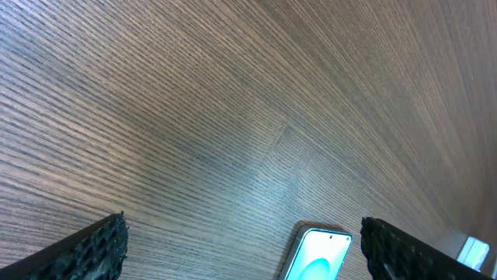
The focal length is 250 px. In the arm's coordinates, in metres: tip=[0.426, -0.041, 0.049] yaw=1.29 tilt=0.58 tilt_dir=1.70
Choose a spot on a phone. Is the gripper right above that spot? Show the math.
Phone: pixel (321, 244)
Spot straight below the gripper: (191, 175)
Error right in the image ≈ 0.109 m
Error up in the image ≈ -0.082 m
Image right, in the arm's axes = (cos(yaw), sin(yaw)) = (cos(1.29), sin(1.29)) = (0.277, 0.961)
Image up, in the arm's axes = (-sin(yaw), cos(yaw)) = (-0.961, 0.277)
Move = error right * image right + error up * image up = 0.109 * (0.277, 0.961) + (-0.082) * (-0.961, 0.277) = (0.109, 0.082) m
Goal = tip + move = (0.426, -0.041) + (0.109, 0.082) = (0.535, 0.041) m
Length of the move = sqrt(0.109^2 + 0.082^2) = 0.136 m
Lined up (within 0.02 m)? 0.136 >= 0.02, so no
